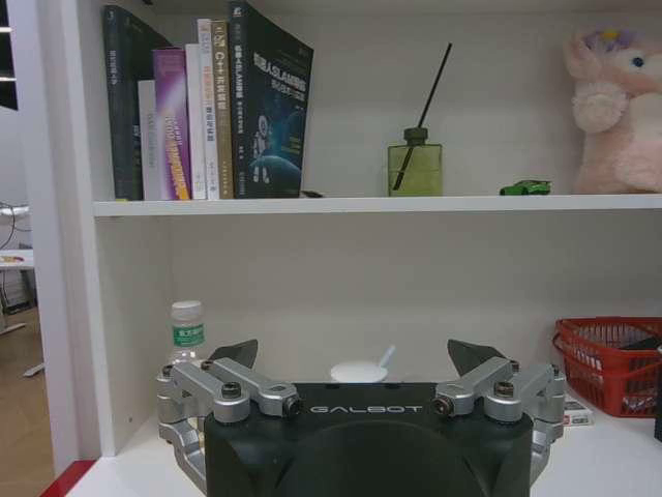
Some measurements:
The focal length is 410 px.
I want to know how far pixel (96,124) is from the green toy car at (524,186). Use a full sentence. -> From pixel (96,124) to the green toy car at (524,186) it is 23.4 inches.
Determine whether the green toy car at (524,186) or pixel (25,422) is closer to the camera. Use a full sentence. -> From the camera's viewpoint, the closer of the green toy car at (524,186) and pixel (25,422) is the green toy car at (524,186).
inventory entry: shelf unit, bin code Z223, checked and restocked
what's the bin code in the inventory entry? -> Z223
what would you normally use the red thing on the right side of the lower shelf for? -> carrying or storing things
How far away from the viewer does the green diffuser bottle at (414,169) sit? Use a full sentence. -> The green diffuser bottle at (414,169) appears at a camera distance of 27.1 inches.
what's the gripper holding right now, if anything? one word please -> nothing
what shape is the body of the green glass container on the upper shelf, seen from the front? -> roughly square
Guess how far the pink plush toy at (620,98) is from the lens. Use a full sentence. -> The image puts the pink plush toy at (620,98) at a depth of 23.1 inches.
